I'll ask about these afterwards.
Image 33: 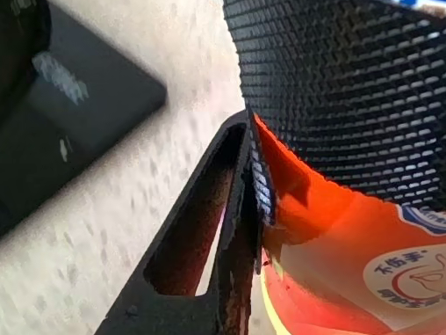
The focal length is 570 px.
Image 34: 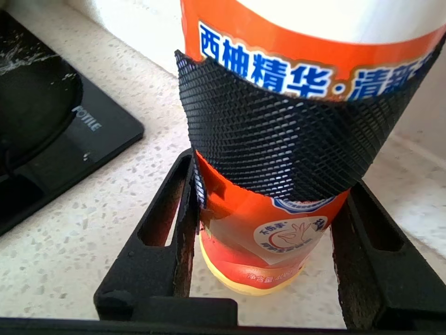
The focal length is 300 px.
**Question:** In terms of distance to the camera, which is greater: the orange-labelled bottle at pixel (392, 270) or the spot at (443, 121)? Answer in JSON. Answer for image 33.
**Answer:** {"estimate": "orange-labelled bottle at pixel (392, 270)"}

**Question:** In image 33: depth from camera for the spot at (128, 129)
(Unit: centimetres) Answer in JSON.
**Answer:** {"estimate_cm": 22.1}

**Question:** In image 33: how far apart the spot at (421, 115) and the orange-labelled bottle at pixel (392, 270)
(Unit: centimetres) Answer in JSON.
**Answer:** {"estimate_cm": 3.6}

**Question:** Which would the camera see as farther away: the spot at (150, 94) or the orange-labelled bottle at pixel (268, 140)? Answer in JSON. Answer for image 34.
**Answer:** {"estimate": "spot at (150, 94)"}

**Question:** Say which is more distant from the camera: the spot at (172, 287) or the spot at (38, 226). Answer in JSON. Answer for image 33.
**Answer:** {"estimate": "spot at (38, 226)"}

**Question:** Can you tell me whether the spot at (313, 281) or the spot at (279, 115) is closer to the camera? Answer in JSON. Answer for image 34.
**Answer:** {"estimate": "spot at (279, 115)"}

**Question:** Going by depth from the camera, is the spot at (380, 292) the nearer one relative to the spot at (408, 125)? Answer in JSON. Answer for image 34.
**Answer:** {"estimate": true}

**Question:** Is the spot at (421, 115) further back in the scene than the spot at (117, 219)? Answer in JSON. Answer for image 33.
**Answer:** {"estimate": false}

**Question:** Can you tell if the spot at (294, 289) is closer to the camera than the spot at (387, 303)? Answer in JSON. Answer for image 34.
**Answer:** {"estimate": false}

